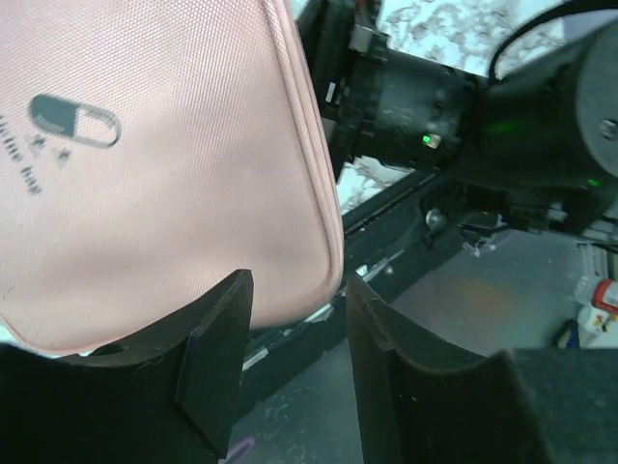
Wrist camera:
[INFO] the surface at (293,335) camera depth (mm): 458
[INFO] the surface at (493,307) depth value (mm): 646
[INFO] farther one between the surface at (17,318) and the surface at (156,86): surface at (17,318)
